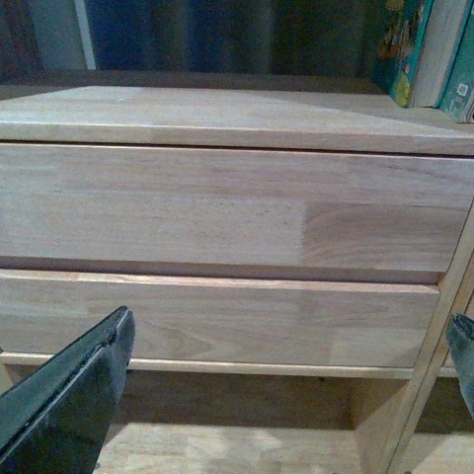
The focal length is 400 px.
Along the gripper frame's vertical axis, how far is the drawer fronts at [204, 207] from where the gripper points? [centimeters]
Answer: Down: 10.4 cm
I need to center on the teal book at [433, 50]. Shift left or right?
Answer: Right
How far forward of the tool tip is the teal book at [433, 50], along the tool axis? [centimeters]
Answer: 37.8 cm
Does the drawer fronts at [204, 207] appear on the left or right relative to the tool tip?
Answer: Left
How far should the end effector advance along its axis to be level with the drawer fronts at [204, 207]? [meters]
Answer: 0.295 m
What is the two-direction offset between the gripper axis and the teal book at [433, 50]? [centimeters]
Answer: Right: 17.9 cm, up: 3.9 cm
